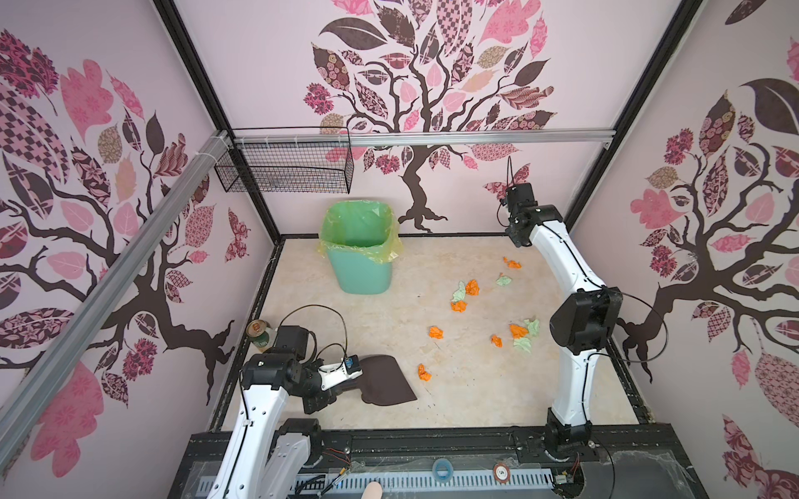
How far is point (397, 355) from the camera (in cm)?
92.0
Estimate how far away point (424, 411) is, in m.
0.82
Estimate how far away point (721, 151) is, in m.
0.65
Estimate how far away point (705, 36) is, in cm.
71.2
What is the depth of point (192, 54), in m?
0.74
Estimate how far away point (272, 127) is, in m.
0.91
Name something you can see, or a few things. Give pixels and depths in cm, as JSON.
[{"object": "black base rail", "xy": [656, 462], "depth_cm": 73.8}, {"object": "green trash bin", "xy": [360, 238], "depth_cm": 102.9}, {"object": "black wire basket", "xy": [327, 167], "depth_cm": 81.9}]
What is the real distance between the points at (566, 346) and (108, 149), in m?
0.94
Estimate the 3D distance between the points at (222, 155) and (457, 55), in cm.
70.2
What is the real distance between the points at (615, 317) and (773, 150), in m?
0.43
